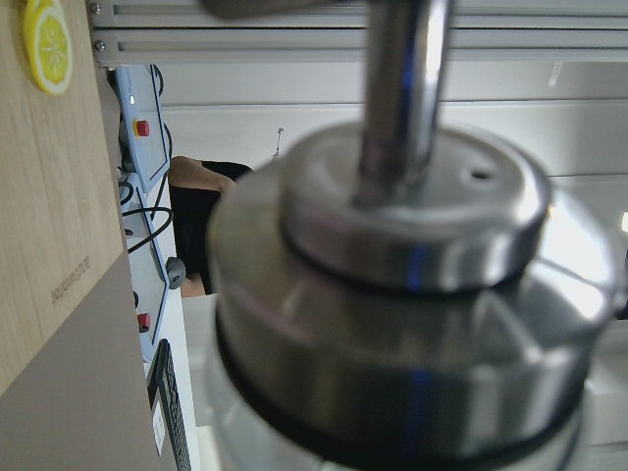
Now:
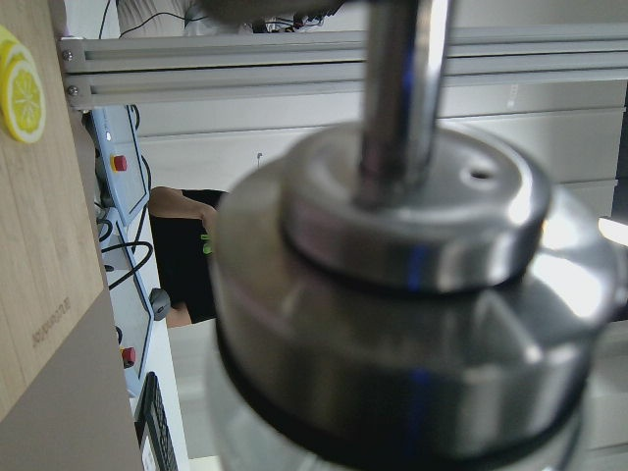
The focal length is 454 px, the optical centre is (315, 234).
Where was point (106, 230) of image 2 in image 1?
[127, 193]
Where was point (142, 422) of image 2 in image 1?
[154, 387]
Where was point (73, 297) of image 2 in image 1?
[92, 257]
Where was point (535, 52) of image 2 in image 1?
[584, 28]
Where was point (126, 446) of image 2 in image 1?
[137, 410]
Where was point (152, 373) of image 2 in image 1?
[165, 340]
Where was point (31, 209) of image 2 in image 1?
[55, 163]
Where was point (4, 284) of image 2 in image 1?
[25, 237]
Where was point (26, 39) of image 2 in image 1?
out of view
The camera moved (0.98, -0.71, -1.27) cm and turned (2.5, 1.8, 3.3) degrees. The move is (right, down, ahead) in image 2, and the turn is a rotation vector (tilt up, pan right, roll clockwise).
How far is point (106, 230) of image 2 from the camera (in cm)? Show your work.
Same point in image 1: (127, 193)
Lens distortion: small
Corrected for the turn = (127, 193) rotated by (-2.5, -1.8, -3.3) degrees = (109, 224)
Parallax in y = 224 - 230 = -6 px, too small to triangulate
Depth ~ 77.2 cm
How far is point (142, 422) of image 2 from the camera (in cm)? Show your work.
Same point in image 1: (154, 387)
Lens distortion: small
Corrected for the turn = (154, 387) rotated by (-2.5, -1.8, -3.3) degrees = (145, 421)
Parallax in x = 145 - 142 = 3 px, too small to triangulate
Depth ~ 77.4 cm
